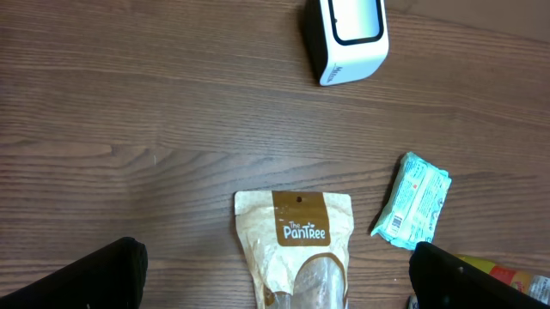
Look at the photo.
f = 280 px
If the gripper ignored the item closer to the image's top edge, which of the white scanner at column 345, row 36 or the teal packet at column 415, row 200 would it pick?
the teal packet
Scanning the image column by column from left to right, which do you reach first, the teal packet at column 415, row 200 or the brown-and-cream pouch at column 296, row 236?
the brown-and-cream pouch
With scissors working down from the picture's top, which of the white scanner at column 345, row 36 or the brown-and-cream pouch at column 296, row 236 do they reach first?
the white scanner
With x increasing rightward, is the step dx from the image centre to the teal packet at column 415, row 200 positive?
yes
